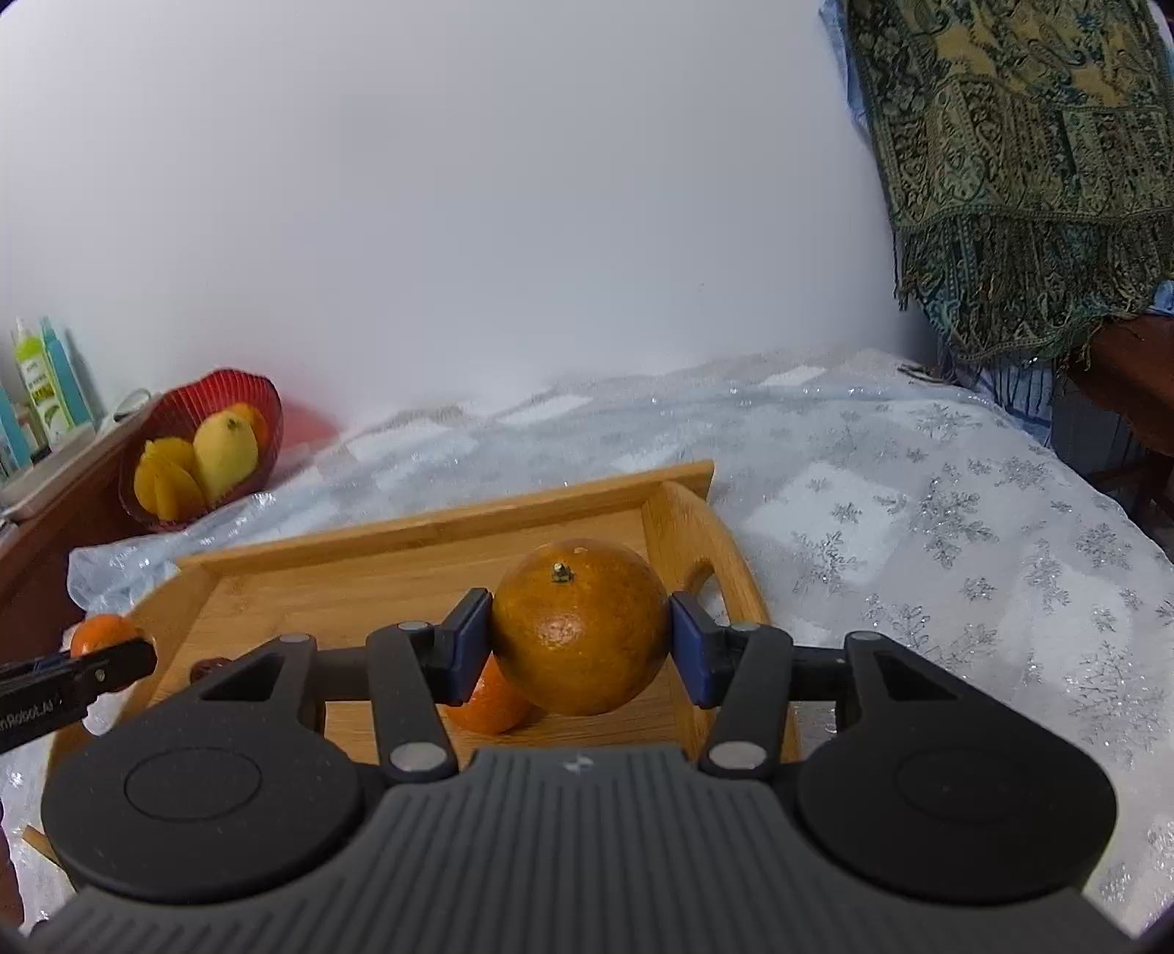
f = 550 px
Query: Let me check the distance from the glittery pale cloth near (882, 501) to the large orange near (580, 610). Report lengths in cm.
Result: Straight line: 23.2 centimetres.
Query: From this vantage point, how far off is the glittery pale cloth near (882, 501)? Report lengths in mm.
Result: Approximately 273 millimetres.
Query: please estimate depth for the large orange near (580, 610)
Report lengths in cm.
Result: Around 11.3 centimetres.
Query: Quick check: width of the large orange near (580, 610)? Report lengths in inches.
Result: About 1.6 inches, judging by the image.
